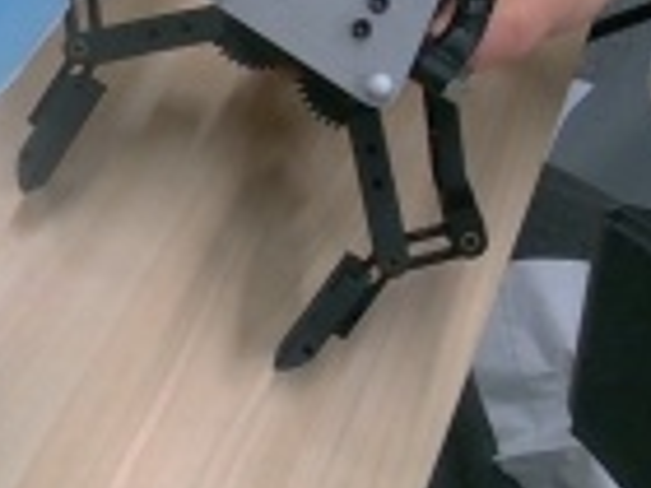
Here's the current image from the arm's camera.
I need the actual distance from pixel (523, 457) to pixel (425, 415), not the on-screen one. A rough figure will do.
Roughly 108mm.
Find the distance between pixel (341, 206) and the camera. A rough figure will do.
Roughly 366mm.
How much distance separates the camera from pixel (67, 374)? A rough figure will do.
Roughly 295mm.
I want to know how far pixel (523, 457) is from the camera. A rough figure will do.
Roughly 434mm.
How far away does pixel (425, 415) sit from the point where this was shot? A rough figure will do.
Roughly 341mm.
